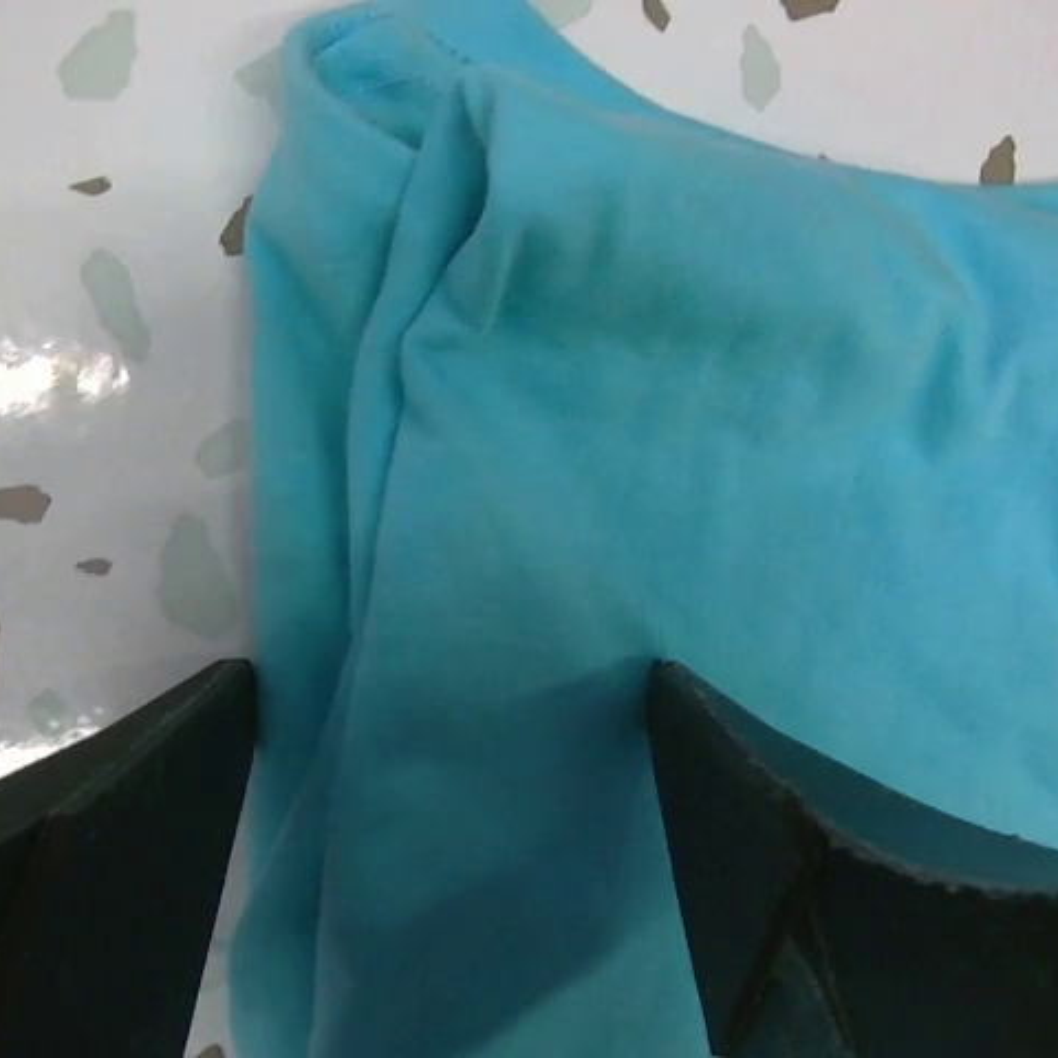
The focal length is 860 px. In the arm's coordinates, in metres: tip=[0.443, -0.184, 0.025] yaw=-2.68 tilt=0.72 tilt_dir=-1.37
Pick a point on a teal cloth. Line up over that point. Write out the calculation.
Teal cloth: at (627, 384)
Spot straight below the gripper: (449, 677)
Offset right in the image ≈ 0.026 m
Offset up in the image ≈ 0.050 m
Image right, in the arm's axes = (cos(yaw), sin(yaw)) = (cos(-2.68), sin(-2.68)) = (-0.895, -0.445)
Image up, in the arm's axes = (-sin(yaw), cos(yaw)) = (0.445, -0.895)
Move = offset right * image right + offset up * image up = 0.026 * (-0.895, -0.445) + 0.050 * (0.445, -0.895) = (-0.001, -0.056) m
New position = tip + move = (0.443, -0.184) + (-0.001, -0.056) = (0.442, -0.240) m
Length of the move = sqrt((-0.001)^2 + (-0.056)^2) = 0.056 m
Already lined up (within 0.02 m)? 0.056 >= 0.02, so no
